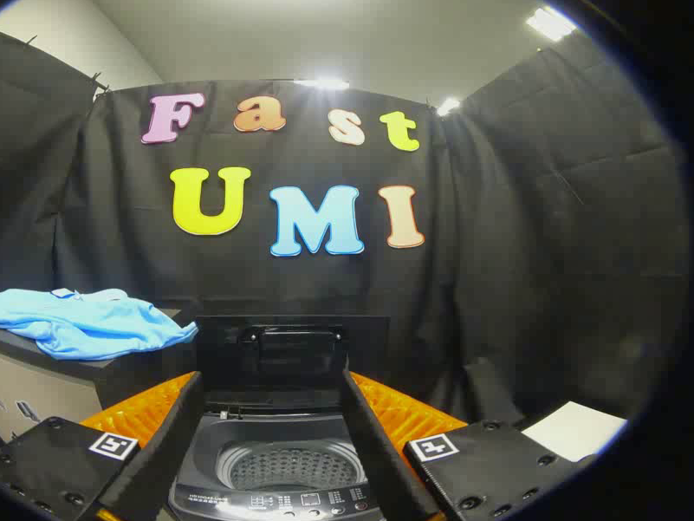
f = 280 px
Q1. How far are the surface at <282, 243> and the surface at <470, 301> from each other?
A1. ~77.8 cm.

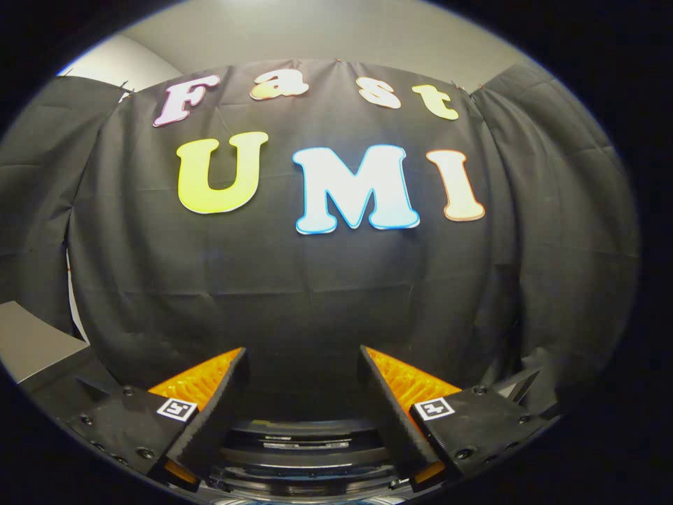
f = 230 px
Q2. How far are the black cloth wall at <302, 294> and the surface at <132, 174> from each other?
A2. ~78.1 cm.

